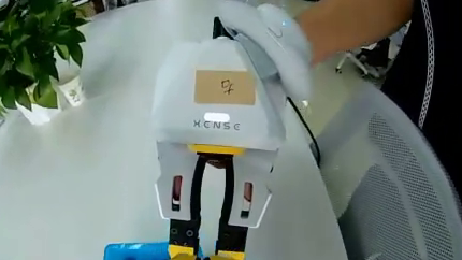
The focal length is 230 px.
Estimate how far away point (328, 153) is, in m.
0.360
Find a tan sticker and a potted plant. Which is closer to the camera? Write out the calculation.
Tan sticker: pixel (216, 87), depth: about 9.2 cm
Potted plant: pixel (30, 47), depth: about 31.6 cm
Comparison: 9.2 < 31.6
Closer to the camera: tan sticker
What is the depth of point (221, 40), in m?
0.098
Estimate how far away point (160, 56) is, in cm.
65.5
